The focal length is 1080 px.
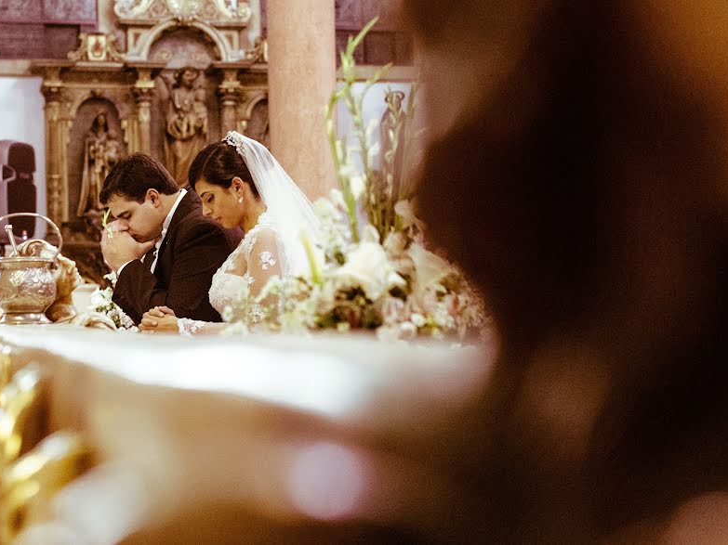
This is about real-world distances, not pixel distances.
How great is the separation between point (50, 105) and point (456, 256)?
46.4 feet

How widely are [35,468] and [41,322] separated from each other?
235 centimetres

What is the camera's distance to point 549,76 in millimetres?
716

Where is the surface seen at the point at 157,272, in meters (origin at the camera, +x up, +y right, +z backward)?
(0.00, -0.86, -4.49)

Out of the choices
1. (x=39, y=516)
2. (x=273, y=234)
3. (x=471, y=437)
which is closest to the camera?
(x=471, y=437)

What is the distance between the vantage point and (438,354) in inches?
35.2

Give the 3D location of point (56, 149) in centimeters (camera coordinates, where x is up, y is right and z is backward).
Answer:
(160, -402, -1411)

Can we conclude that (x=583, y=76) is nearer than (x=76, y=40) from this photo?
Yes

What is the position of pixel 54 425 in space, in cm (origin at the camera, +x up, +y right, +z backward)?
(-23, -46, -161)

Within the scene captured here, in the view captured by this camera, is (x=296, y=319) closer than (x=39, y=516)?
No

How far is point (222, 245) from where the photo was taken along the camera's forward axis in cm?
437

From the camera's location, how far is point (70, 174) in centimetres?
1425

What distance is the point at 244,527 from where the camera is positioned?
2.91 ft

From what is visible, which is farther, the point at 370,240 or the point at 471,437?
the point at 370,240

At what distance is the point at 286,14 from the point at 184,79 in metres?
8.53

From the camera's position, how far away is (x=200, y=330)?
152 inches

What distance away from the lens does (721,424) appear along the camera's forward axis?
73 centimetres

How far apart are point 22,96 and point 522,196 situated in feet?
47.4

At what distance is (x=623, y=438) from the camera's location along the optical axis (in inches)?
29.6

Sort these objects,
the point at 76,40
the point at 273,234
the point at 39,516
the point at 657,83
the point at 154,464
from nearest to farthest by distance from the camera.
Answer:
the point at 657,83 → the point at 154,464 → the point at 39,516 → the point at 273,234 → the point at 76,40

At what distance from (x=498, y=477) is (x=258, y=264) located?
3154 millimetres

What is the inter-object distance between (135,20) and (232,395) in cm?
1440

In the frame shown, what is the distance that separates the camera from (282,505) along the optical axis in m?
0.86
